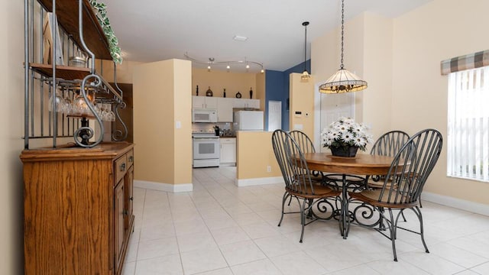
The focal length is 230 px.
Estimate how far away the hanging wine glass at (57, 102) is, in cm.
139.4
